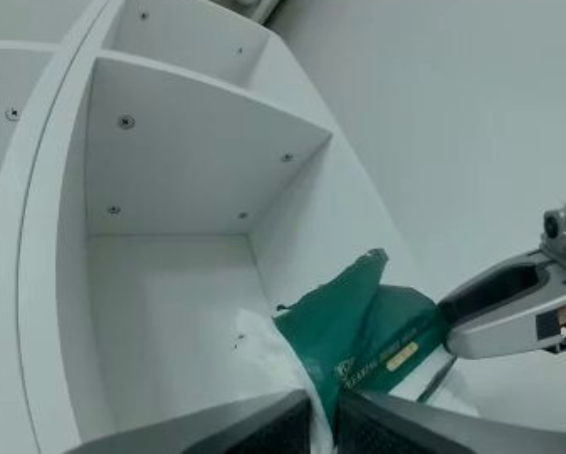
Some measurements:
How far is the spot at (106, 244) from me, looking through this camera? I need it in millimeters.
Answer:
320mm
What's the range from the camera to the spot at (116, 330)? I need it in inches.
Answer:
10.7in
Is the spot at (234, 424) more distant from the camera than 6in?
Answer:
no
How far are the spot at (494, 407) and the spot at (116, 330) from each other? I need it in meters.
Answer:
0.715m
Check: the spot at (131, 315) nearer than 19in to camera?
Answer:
yes
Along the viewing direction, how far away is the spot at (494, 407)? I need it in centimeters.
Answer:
34.5cm
